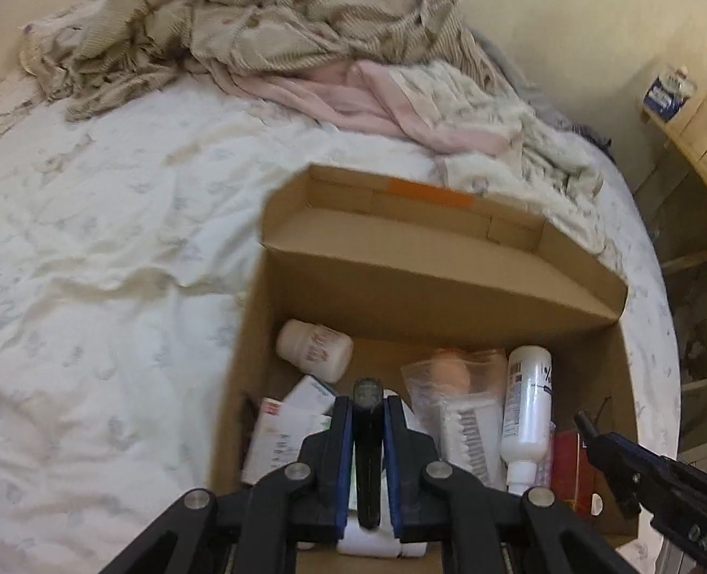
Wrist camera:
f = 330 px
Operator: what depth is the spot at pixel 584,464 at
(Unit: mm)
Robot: 188 millimeters
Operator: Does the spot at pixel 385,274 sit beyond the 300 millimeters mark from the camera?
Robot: No
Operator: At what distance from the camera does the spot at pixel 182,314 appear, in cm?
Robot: 26.6 centimeters
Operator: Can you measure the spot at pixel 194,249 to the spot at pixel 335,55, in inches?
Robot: 16.8 inches
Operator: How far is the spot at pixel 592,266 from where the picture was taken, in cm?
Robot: 25.9 centimeters
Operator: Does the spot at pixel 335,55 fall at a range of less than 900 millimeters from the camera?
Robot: Yes
